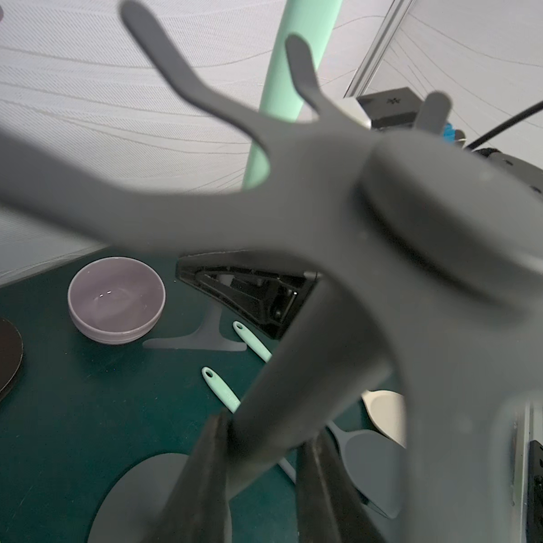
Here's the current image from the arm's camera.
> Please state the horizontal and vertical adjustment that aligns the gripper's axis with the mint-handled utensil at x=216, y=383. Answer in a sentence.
Move the gripper 0.066 m to the left and 0.241 m down.
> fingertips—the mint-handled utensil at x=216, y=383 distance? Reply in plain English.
Distance from the fingertips to the mint-handled utensil at x=216, y=383: 0.348 m.
